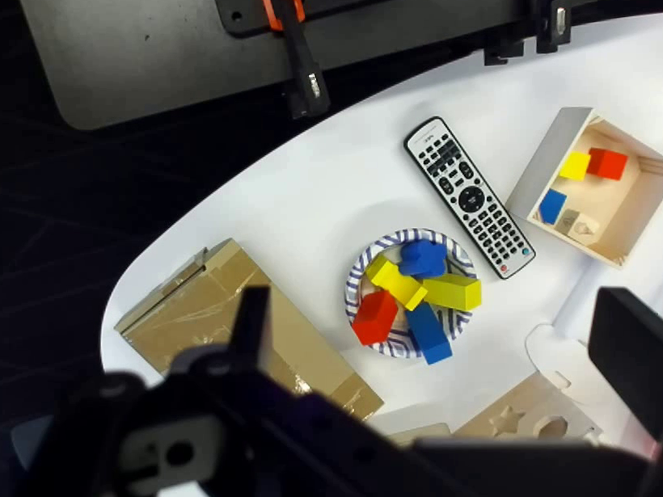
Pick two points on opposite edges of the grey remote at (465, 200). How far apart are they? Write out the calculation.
Real span ≈ 5.0 cm
Edges: (451, 211), (488, 184)
Span in the image = √((488 − 451)² + (211 − 184)²) = 46 px
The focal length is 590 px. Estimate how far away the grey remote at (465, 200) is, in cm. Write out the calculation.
Depth = focal length × real span ÷ span in the image = 590 × 5.0 ÷ 46 = 64.1 cm
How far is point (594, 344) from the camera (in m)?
0.159
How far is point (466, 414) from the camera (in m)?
0.748
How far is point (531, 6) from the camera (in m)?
0.499
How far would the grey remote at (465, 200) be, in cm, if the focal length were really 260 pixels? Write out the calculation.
Depth = focal length × real span ÷ span in the image = 260 × 5.0 ÷ 46 = 28.3 cm
